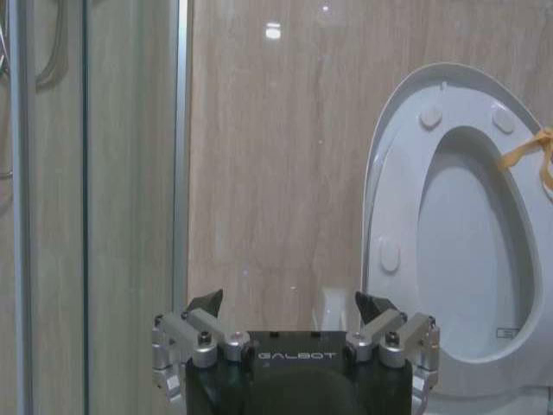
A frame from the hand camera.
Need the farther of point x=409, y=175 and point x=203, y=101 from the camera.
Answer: point x=203, y=101
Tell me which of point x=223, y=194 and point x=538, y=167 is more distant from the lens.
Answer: point x=223, y=194
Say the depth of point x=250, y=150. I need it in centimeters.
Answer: 79 cm
